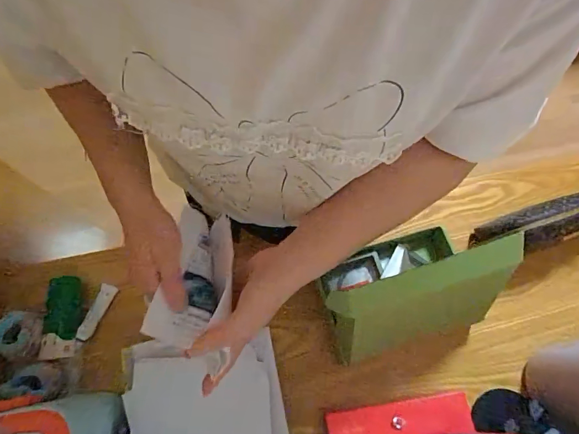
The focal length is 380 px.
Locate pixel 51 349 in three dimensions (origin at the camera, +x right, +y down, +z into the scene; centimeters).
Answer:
(-30.3, 16.9, 48.3)

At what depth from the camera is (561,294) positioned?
556 millimetres

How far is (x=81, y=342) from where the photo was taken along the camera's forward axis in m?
0.506

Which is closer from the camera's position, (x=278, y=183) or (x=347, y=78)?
(x=347, y=78)

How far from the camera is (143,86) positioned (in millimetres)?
265

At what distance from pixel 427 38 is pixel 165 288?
28.6 cm

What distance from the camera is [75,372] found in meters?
0.489

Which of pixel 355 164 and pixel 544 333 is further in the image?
pixel 544 333

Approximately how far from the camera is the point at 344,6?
0.686ft

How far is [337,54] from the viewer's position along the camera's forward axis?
22.9 cm

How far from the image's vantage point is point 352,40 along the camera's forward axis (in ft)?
0.726

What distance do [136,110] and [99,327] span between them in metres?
0.366

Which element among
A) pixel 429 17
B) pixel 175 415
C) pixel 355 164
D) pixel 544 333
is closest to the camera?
pixel 429 17

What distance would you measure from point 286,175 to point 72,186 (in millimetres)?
800

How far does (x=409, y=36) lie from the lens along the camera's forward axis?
21.7 cm

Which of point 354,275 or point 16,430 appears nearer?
point 16,430

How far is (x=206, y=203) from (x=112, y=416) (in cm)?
27.4

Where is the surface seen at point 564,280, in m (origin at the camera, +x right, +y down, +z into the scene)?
(0.405, 0.094, 0.560)

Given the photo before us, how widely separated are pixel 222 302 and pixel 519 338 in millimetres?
443

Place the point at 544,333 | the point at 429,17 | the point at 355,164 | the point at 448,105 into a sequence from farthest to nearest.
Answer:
1. the point at 544,333
2. the point at 355,164
3. the point at 448,105
4. the point at 429,17

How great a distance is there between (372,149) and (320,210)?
106mm

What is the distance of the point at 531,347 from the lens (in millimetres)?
536

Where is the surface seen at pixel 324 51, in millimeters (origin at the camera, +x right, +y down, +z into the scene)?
(21, -100, 229)
